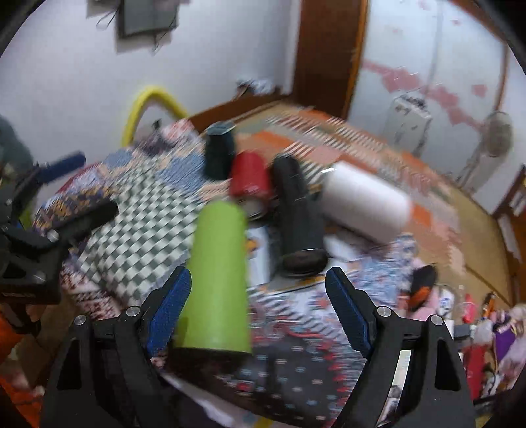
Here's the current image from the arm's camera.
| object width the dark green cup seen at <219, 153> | 5.6 cm |
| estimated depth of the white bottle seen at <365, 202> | 24.3 cm |
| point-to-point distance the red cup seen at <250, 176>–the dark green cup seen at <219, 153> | 9.3 cm |
